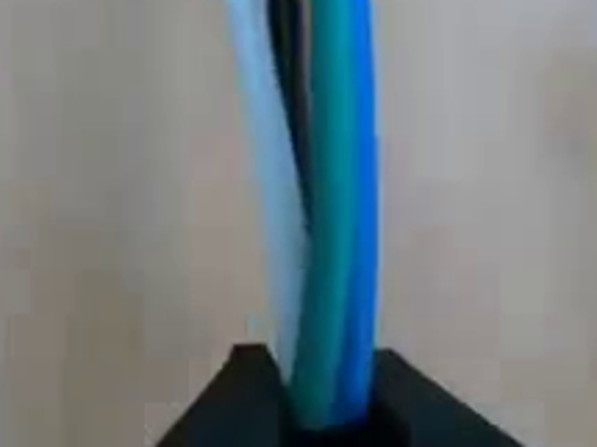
camera distance: the spot at column 323, row 290 less than the spot at column 31, row 306?
yes
Guess how far the spot at column 415, row 181 is from the lens.
13.6 cm.
Please determine how far apart the spot at column 381, row 309 and the spot at column 534, row 9 are.
Looks like 5.0 cm.
What's the spatial distance between the spot at column 415, row 181 and the spot at column 323, row 290?
roughly 4.8 cm
I'd like the distance from the camera to the spot at column 381, row 309.
About 13.4 cm.
